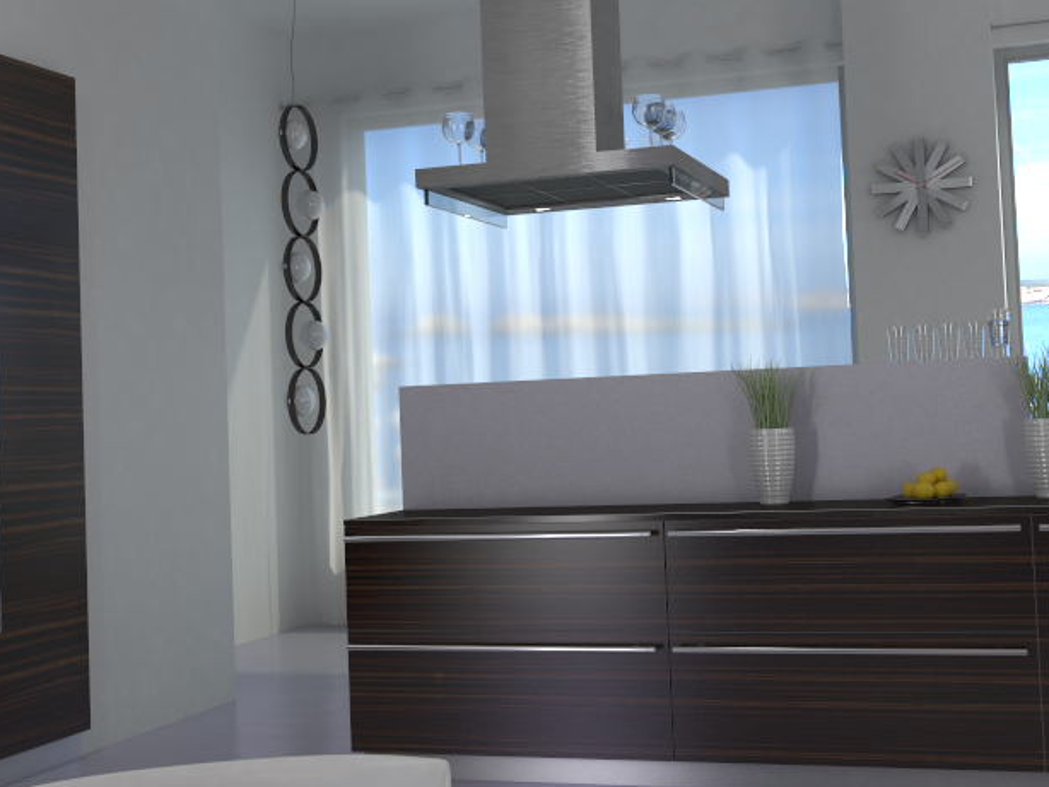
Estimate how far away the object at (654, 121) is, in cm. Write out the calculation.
Opposite edges: (654, 95), (653, 143)
Real size ≈ 17.5 cm
Size in pixels = √((654 - 653)² + (143 - 95)²) = 48 px
Focal length ≈ 1520 px
Depth = focal length · real size / size in pixels = 1520 · 17.5 / 48 = 554.2 cm
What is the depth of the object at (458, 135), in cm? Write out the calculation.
Opposite edges: (458, 111), (458, 163)
Real size ≈ 19.6 cm
Size in pixels = 163 - 111 = 52 px
Depth = focal length · real size / size in pixels = 1520 · 19.6 / 52 = 572.9 cm
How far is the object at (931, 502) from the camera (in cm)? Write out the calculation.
Opposite edges: (888, 502), (965, 500)
Real size ≈ 24.3 cm
Size in pixels = √((965 - 888)² + (502 - 500)²) = 77 px
Depth = focal length · real size / size in pixels = 1520 · 24.3 / 77 = 479.7 cm
